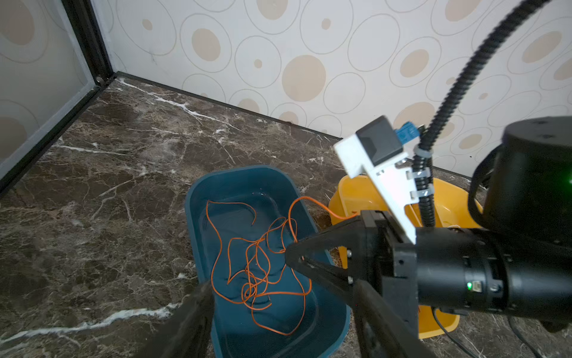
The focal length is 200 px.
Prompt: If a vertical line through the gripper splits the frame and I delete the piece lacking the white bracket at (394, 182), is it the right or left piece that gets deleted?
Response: left

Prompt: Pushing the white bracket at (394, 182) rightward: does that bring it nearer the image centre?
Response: no

